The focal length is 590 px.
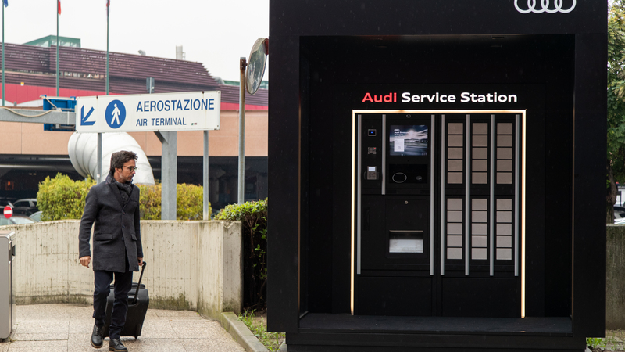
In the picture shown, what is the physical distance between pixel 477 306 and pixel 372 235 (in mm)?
1239

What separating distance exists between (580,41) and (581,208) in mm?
1360

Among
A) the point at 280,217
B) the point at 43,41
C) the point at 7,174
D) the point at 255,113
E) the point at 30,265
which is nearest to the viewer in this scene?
the point at 280,217

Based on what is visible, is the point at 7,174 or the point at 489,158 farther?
the point at 7,174

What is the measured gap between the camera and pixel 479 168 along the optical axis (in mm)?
5859

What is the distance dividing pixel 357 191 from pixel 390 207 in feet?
1.20

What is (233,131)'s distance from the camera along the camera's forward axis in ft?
102

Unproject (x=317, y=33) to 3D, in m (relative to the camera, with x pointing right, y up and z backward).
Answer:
(0.04, 1.20, -5.02)

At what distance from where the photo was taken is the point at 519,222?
577 cm

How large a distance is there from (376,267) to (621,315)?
118 inches

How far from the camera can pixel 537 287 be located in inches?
227

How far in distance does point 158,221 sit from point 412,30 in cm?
440

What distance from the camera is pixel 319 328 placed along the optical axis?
205 inches

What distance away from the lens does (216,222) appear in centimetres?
699

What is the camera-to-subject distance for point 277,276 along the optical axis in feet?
16.7

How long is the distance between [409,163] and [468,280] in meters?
1.29

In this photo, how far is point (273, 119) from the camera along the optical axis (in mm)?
5047

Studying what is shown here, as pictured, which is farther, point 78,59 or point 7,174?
point 78,59

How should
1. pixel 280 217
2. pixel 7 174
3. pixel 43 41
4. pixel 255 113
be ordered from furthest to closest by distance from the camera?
pixel 43 41
pixel 7 174
pixel 255 113
pixel 280 217

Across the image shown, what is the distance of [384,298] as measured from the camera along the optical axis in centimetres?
589

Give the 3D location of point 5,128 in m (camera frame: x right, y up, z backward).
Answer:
(-15.74, 2.42, -30.39)

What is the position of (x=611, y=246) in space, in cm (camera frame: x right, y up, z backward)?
(334, -79, -662)

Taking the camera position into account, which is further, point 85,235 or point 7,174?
point 7,174
